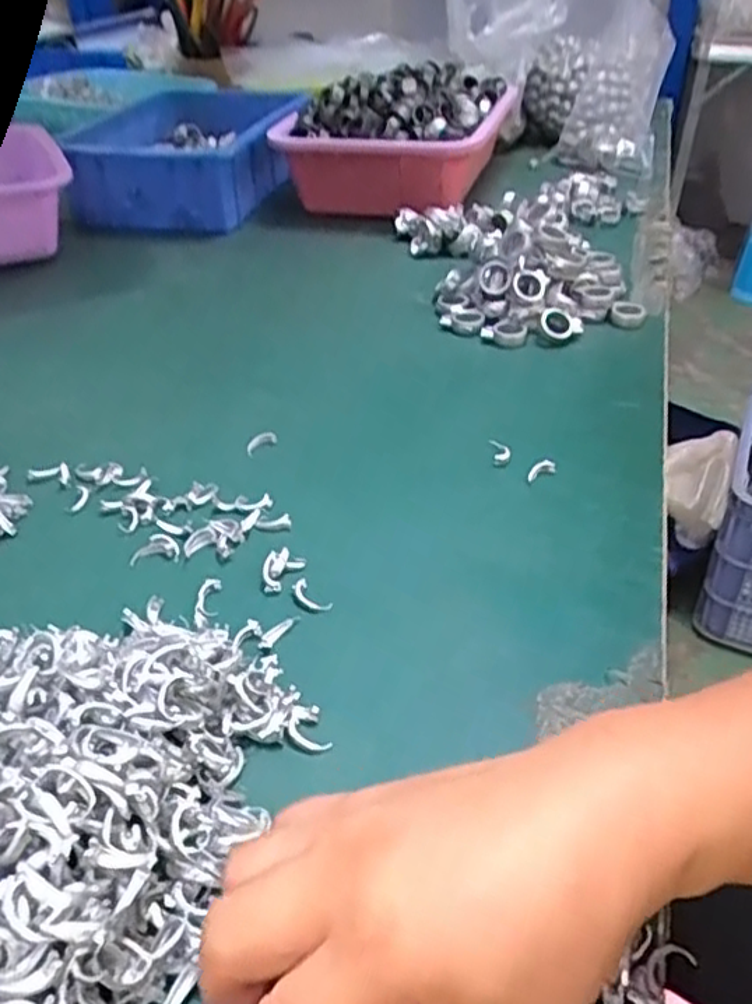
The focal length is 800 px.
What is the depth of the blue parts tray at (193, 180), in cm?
89.8
